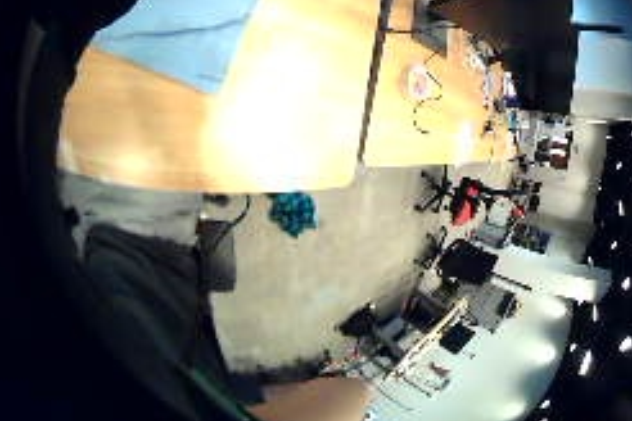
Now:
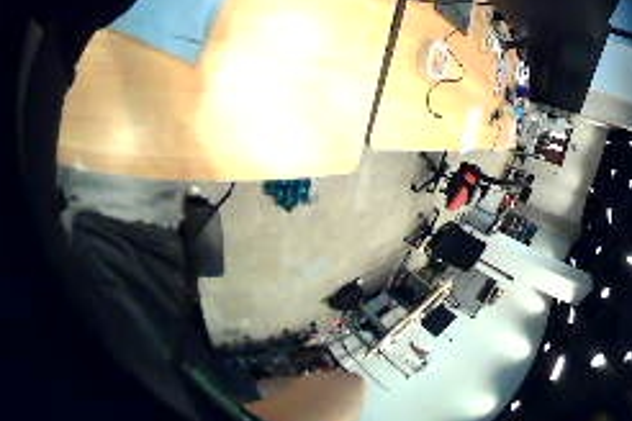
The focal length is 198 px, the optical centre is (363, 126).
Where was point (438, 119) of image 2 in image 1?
[425, 135]
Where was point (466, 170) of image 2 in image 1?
[468, 185]
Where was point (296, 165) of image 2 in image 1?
[294, 177]
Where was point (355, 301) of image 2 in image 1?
[369, 326]
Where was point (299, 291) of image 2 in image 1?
[310, 317]
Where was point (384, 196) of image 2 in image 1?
[388, 218]
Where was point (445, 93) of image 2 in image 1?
[429, 111]
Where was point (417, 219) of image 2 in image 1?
[425, 239]
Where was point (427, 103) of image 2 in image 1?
[413, 122]
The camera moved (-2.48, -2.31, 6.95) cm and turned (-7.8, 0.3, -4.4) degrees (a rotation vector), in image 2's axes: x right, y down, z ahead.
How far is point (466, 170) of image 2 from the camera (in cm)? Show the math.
In image 1: (468, 185)
Lens distortion: too large to triangulate
Estimated depth ≈ 181.9 cm
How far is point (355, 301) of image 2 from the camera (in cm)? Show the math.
In image 1: (369, 326)
Lens distortion: too large to triangulate
Estimated depth ≈ 198.0 cm
